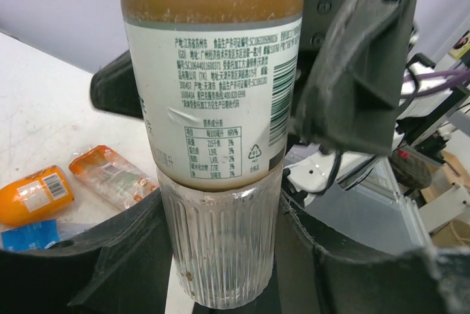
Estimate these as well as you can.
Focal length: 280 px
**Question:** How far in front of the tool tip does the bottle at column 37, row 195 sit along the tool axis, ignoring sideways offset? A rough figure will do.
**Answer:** 0.12 meters

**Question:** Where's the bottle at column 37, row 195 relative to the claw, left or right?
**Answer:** Left

